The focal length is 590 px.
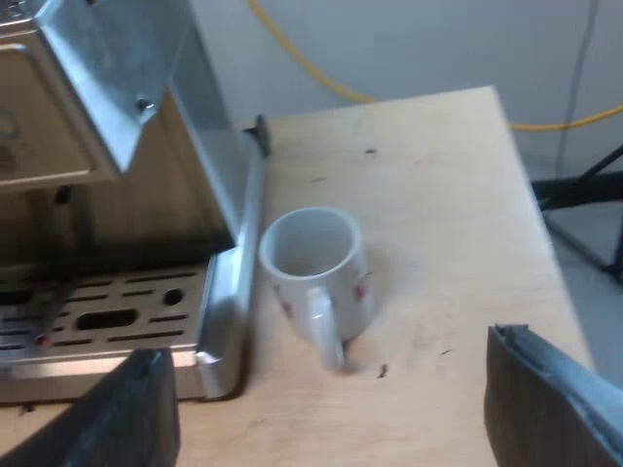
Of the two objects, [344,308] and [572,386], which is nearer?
[572,386]

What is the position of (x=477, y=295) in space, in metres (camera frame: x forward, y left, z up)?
(0.527, -0.139, -0.045)

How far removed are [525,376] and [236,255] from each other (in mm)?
460

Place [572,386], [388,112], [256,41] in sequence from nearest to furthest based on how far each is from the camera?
[572,386] < [388,112] < [256,41]

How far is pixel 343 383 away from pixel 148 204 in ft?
0.739

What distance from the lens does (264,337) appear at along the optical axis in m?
0.536

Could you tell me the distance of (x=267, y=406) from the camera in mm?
488

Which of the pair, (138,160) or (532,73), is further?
(532,73)

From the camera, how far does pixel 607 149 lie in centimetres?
135.3

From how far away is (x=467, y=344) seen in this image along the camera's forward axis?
494mm

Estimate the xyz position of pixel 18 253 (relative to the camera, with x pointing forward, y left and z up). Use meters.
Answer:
(0.559, 0.280, -0.009)

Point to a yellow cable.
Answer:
(322, 80)

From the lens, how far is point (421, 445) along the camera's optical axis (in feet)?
1.453

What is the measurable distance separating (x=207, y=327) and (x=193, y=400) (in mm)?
69

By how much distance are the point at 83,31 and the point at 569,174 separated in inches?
51.33

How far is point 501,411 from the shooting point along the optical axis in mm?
106

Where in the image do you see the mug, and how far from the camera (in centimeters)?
[311,255], 52.9 centimeters

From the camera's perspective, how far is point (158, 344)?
18.83 inches

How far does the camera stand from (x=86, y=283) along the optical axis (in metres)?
0.544

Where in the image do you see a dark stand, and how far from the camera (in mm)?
[584, 190], 1506 mm
